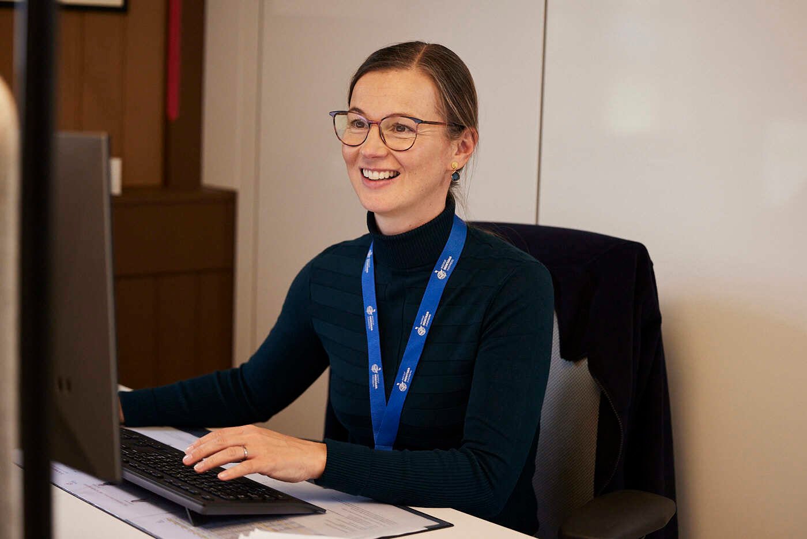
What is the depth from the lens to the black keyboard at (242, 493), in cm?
117.9
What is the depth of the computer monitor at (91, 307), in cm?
89.6
